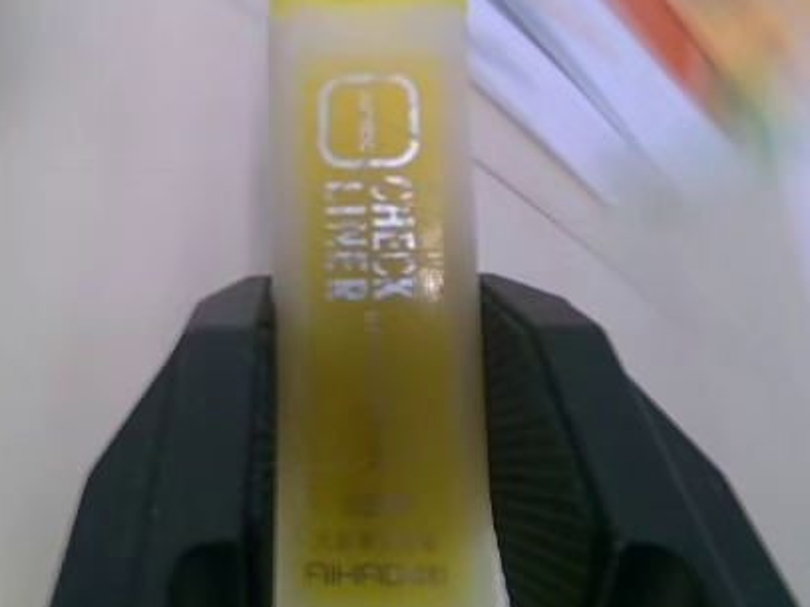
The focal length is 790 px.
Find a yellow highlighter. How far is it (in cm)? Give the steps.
Pixel: (371, 221)
Edge pixels: (276, 224), (471, 221)
Size in the image = sqrt((471 - 276)**2 + (224 - 221)**2) = 195 px
Real size ~ 2.2 cm
Depth = focal length * real size / size in the image = 790 * 2.2 / 195 = 8.9 cm
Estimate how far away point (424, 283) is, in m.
0.09
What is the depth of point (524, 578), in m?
0.07
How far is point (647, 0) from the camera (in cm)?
35.1
